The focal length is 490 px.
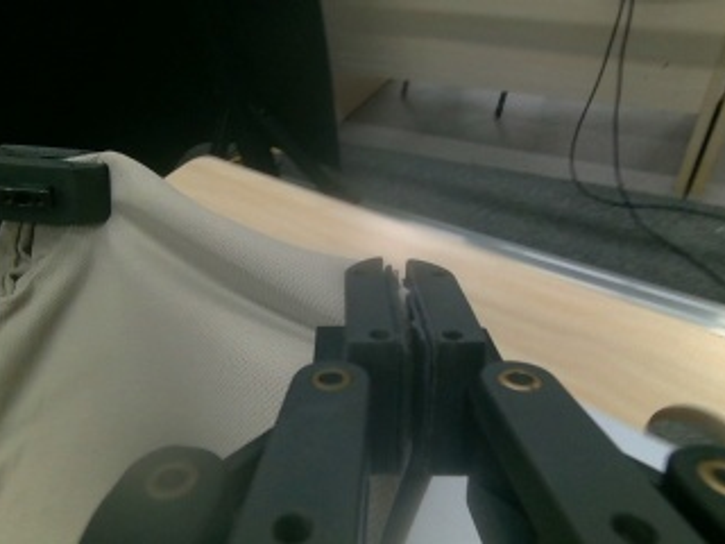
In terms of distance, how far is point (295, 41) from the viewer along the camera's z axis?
1.170m

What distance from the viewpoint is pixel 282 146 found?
1.370 m

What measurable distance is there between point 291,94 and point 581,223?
0.847 meters

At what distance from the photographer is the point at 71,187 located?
0.183 metres

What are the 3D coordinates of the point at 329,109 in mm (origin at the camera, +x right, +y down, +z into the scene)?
(-89, -435, 1319)

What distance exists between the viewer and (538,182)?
4.871 feet

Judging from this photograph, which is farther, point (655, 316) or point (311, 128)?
point (311, 128)

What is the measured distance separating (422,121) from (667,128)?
0.795 meters

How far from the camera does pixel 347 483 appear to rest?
0.051m

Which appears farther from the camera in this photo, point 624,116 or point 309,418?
point 624,116

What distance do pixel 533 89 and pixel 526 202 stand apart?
309 millimetres

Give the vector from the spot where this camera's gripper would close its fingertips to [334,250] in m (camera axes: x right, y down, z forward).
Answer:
(-0.031, -0.025, 0.319)

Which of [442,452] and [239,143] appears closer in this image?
[442,452]

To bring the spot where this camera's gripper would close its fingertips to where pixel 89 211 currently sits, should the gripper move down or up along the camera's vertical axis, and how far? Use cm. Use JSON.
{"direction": "up", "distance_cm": 3.0}

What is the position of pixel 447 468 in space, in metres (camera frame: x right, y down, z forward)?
(0.014, 0.032, 0.082)

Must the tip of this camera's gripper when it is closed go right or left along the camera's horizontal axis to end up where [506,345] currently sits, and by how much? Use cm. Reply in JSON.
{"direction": "right", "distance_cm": 9.2}

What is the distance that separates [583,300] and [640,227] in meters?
1.108

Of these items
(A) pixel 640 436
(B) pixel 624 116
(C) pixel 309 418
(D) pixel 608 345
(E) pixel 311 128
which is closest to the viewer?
(C) pixel 309 418

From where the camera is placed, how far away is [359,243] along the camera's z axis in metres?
0.432

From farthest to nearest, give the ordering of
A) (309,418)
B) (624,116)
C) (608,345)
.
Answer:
(624,116), (608,345), (309,418)

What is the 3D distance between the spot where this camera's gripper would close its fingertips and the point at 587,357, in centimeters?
25.7

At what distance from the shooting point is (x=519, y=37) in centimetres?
125.8

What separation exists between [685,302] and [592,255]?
0.230m

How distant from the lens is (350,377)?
0.228 feet

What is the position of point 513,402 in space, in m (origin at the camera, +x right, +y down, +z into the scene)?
(0.020, 0.017, 0.064)

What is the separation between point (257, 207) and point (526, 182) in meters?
1.184

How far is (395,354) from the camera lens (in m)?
0.077
